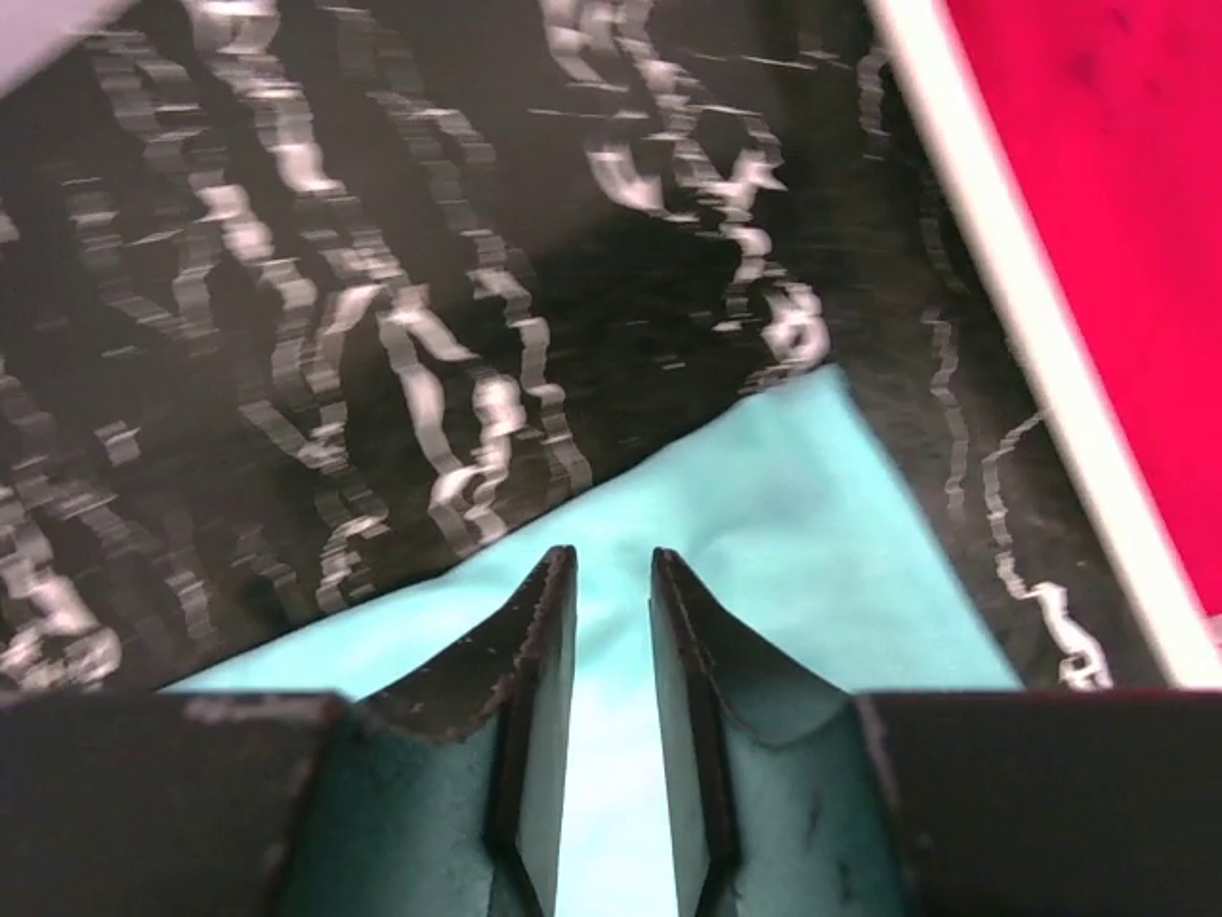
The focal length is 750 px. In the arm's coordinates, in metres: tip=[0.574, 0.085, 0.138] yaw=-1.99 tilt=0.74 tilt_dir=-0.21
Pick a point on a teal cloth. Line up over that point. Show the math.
Teal cloth: pixel (783, 501)
Going straight down, the gripper lands at: (674, 473)
Error right in the picture ≈ 0.037 m
Error up in the picture ≈ -0.010 m
Picture right, in the arm's axes = (cos(yaw), sin(yaw)) = (cos(-1.99), sin(-1.99)) = (-0.407, -0.913)
Picture up, in the arm's axes = (-sin(yaw), cos(yaw)) = (0.913, -0.407)
Move = error right * picture right + error up * picture up = 0.037 * (-0.407, -0.913) + (-0.010) * (0.913, -0.407) = (-0.024, -0.030) m
Target = tip + move = (0.574, 0.085) + (-0.024, -0.030) = (0.550, 0.055) m
Length of the move = sqrt((-0.024)^2 + (-0.030)^2) = 0.038 m
Lined up already (within 0.02 m)? 0.038 >= 0.02, so no
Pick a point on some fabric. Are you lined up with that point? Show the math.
Fabric: pixel (1096, 86)
Going straight down, the gripper lands at: (674, 473)
Error right in the picture ≈ 0.119 m
Error up in the picture ≈ 0.114 m
Picture right, in the arm's axes = (cos(yaw), sin(yaw)) = (cos(-1.99), sin(-1.99)) = (-0.407, -0.913)
Picture up, in the arm's axes = (-sin(yaw), cos(yaw)) = (0.913, -0.407)
Move = error right * picture right + error up * picture up = 0.119 * (-0.407, -0.913) + 0.114 * (0.913, -0.407) = (0.056, -0.155) m
Target = tip + move = (0.574, 0.085) + (0.056, -0.155) = (0.630, -0.070) m
Length of the move = sqrt(0.056^2 + (-0.155)^2) = 0.165 m
Lined up (within 0.02 m)? 0.165 >= 0.02, so no
